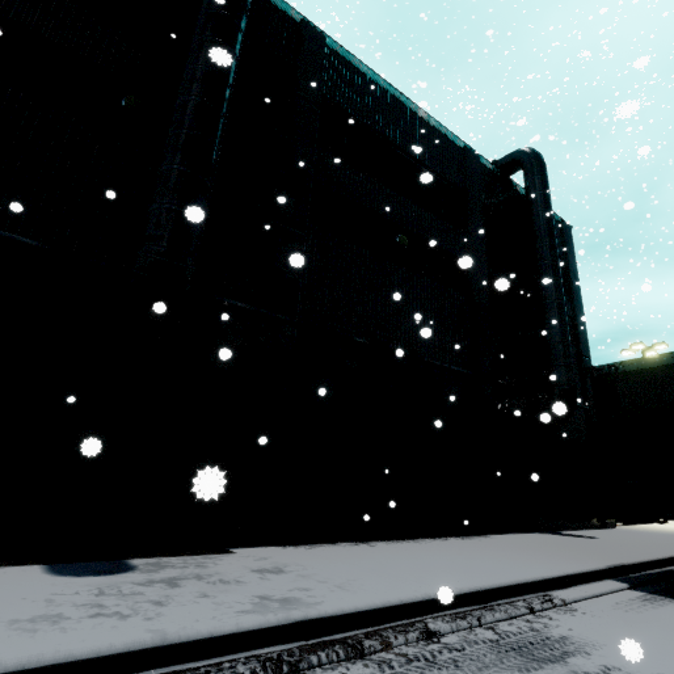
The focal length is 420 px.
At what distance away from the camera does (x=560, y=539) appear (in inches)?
474

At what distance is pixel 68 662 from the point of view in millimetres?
3151

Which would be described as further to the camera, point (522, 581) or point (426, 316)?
point (426, 316)

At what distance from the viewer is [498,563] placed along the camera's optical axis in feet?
25.0

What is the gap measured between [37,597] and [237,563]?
111 inches

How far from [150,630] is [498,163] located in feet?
68.6

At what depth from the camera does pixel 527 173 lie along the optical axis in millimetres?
17552

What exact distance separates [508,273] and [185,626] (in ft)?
55.0

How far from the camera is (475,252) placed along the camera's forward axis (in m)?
15.7

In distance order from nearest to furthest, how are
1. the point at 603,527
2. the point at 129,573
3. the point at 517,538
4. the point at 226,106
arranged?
the point at 129,573 < the point at 226,106 < the point at 517,538 < the point at 603,527

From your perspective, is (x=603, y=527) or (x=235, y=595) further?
(x=603, y=527)

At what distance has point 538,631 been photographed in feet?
15.7

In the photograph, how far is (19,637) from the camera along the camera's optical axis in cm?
351

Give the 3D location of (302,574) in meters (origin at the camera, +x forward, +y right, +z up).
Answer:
(6.09, -0.46, -3.35)

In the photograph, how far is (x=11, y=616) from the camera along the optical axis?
401 centimetres

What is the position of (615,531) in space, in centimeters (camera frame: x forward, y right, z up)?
(1545, 1067, -735)

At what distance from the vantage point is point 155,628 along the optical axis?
365 cm

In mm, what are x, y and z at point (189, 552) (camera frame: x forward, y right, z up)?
(7654, -2538, -3746)

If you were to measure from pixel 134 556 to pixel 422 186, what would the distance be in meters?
13.8

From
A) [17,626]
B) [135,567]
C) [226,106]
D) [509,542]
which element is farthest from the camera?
[509,542]

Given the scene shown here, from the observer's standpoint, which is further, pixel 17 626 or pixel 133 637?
pixel 17 626

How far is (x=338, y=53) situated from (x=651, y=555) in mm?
16857

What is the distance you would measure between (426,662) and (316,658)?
1.02 metres
